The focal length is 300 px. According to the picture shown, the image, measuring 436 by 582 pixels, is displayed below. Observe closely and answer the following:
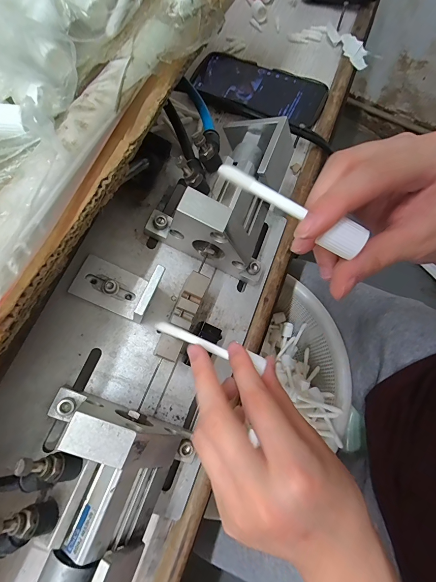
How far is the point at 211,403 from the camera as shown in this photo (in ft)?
0.54

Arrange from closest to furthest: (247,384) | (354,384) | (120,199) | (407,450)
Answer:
(247,384) → (120,199) → (407,450) → (354,384)

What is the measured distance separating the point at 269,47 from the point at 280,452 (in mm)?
498

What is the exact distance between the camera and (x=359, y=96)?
1265 millimetres

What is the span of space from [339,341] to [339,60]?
38.8cm

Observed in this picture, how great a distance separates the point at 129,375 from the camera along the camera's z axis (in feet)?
0.77

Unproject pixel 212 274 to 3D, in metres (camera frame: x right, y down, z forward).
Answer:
(-0.005, -0.015, 0.271)

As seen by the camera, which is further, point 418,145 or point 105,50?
point 105,50

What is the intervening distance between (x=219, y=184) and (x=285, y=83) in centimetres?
25.4

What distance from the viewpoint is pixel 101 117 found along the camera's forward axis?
6.78 inches

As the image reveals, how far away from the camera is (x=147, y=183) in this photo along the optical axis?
0.25 m

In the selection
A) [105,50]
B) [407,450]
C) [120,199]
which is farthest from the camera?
[407,450]

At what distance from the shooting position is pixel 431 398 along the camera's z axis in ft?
1.20

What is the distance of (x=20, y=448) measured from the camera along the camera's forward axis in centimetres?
20.6

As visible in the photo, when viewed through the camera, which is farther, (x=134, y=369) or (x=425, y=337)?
(x=425, y=337)

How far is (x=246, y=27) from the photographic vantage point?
1.411 ft

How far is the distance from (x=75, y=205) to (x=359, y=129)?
5.168 feet

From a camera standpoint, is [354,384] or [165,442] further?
[354,384]

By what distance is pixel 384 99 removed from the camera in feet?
4.00

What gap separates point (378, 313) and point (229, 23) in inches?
18.36

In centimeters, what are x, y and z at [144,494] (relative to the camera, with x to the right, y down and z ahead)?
(-4.7, 12.8, 18.8)

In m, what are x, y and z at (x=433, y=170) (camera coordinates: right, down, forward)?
(0.107, -0.060, 0.148)

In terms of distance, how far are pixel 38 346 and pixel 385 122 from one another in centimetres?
157.2
